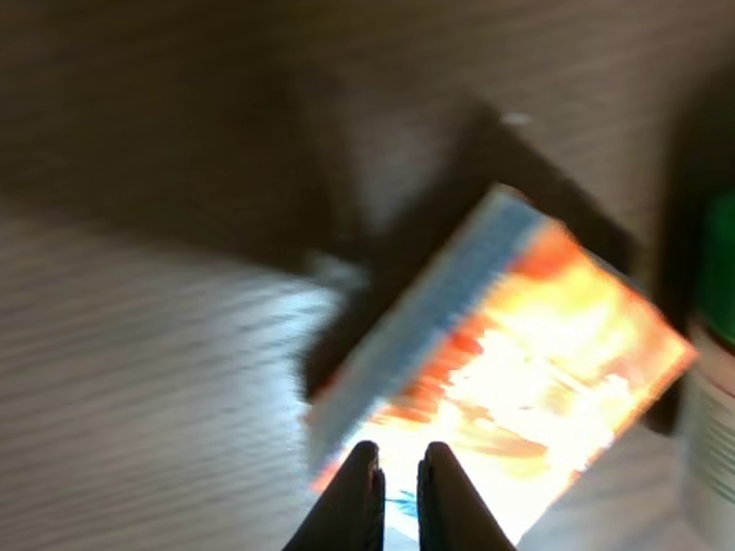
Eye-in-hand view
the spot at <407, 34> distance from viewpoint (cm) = 10.6
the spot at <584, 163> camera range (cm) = 12.1
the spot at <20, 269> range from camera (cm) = 11.3
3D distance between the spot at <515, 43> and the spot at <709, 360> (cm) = 8.0
